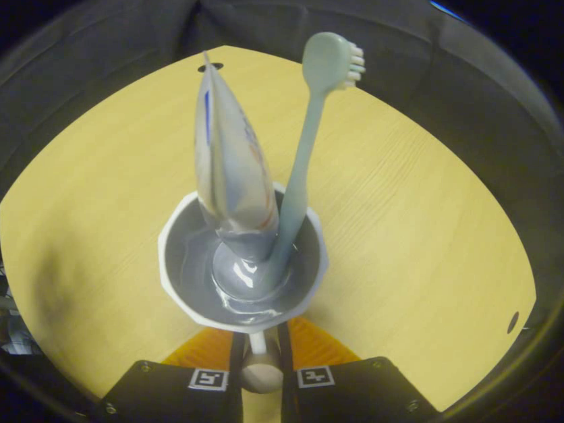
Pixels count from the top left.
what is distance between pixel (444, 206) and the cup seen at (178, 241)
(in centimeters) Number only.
31.7

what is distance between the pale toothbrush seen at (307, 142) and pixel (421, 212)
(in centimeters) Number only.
22.5

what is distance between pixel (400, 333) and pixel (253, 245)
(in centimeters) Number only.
20.6

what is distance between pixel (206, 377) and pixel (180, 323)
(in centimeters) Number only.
13.8

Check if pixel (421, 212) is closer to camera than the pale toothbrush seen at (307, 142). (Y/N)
N

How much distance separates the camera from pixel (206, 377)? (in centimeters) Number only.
5.7

